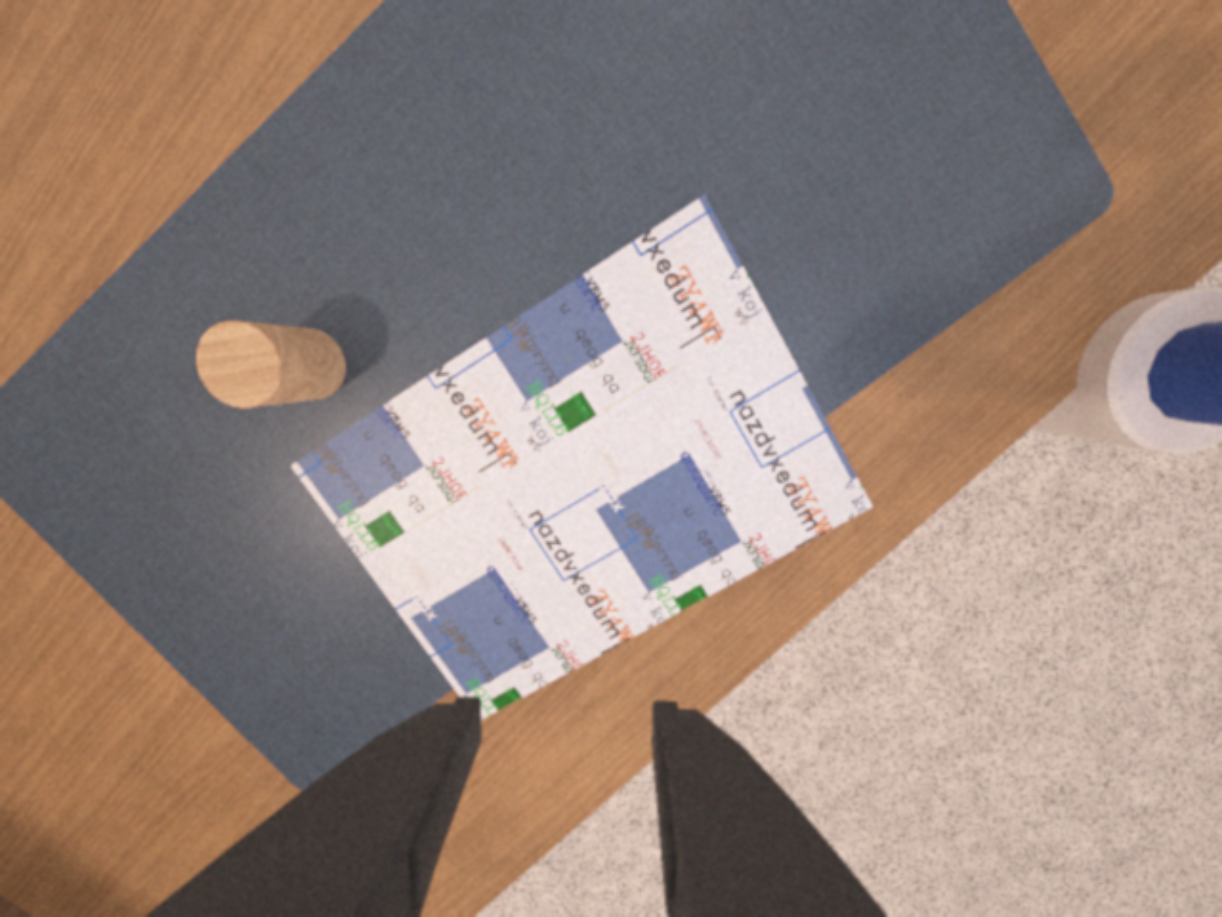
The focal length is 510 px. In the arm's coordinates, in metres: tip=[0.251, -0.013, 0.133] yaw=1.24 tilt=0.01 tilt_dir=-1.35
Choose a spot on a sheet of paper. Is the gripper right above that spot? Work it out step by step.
Sheet of paper: at (589, 467)
Spot straight below the gripper: (604, 485)
Error right in the picture ≈ -0.009 m
Error up in the picture ≈ 0.012 m
Picture right, in the arm's axes = (cos(yaw), sin(yaw)) = (cos(1.24), sin(1.24)) = (0.325, 0.946)
Picture up, in the arm's axes = (-sin(yaw), cos(yaw)) = (-0.946, 0.325)
Move = error right · picture right + error up · picture up = -0.009 · (0.325, 0.946) + 0.012 · (-0.946, 0.325) = (-0.014, -0.005) m
Goal = tip + move = (0.251, -0.013) + (-0.014, -0.005) = (0.237, -0.018) m
Distance to move = √((-0.014)² + (-0.005)²) = 0.015 m
Lined up (within 0.02 m)? 0.015 < 0.02, so yes
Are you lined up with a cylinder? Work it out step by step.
Cylinder: at (268, 363)
Spot straight below the gripper: (604, 485)
Error right in the picture ≈ -0.162 m
Error up in the picture ≈ 0.072 m
Picture right, in the arm's axes = (cos(yaw), sin(yaw)) = (cos(1.24), sin(1.24)) = (0.325, 0.946)
Picture up, in the arm's axes = (-sin(yaw), cos(yaw)) = (-0.946, 0.325)
Move = error right · picture right + error up · picture up = -0.162 · (0.325, 0.946) + 0.072 · (-0.946, 0.325) = (-0.121, -0.130) m
Goal = tip + move = (0.251, -0.013) + (-0.121, -0.130) = (0.130, -0.143) m
Distance to move = √((-0.121)² + (-0.130)²) = 0.178 m
Lined up (within 0.02 m)? 0.178 ≥ 0.02, so no
